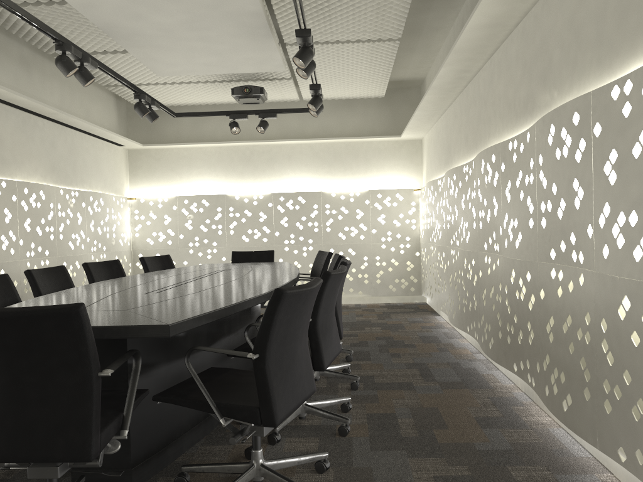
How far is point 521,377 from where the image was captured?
2.98 m

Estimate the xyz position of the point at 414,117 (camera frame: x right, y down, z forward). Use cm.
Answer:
(91, -122, 550)

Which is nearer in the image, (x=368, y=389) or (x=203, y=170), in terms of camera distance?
(x=368, y=389)

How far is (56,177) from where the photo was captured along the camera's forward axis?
529cm

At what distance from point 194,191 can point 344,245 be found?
2.01 metres

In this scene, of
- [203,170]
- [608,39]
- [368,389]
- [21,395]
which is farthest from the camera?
[203,170]

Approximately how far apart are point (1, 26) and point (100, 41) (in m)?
0.83

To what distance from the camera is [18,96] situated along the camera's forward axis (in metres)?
4.27

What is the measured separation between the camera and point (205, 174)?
23.0 ft

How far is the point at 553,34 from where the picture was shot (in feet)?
8.31

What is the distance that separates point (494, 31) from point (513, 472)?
2301 mm

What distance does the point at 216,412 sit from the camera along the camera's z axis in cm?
180

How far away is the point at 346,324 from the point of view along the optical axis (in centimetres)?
546

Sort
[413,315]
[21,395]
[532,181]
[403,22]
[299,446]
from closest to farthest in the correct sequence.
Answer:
[21,395] < [299,446] < [532,181] < [403,22] < [413,315]

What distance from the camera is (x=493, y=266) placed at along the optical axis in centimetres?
367

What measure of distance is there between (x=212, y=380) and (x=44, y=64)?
170 inches

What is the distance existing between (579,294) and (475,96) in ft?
7.40

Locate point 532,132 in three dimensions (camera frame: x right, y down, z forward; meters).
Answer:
(1.01, -0.52, 2.66)

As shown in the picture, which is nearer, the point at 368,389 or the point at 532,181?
the point at 532,181

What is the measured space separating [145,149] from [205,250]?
1.50 m

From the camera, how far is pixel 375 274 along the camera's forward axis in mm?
6808

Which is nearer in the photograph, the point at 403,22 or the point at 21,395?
the point at 21,395

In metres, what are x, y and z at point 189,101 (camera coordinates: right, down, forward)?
(-1.56, -1.64, 6.58)
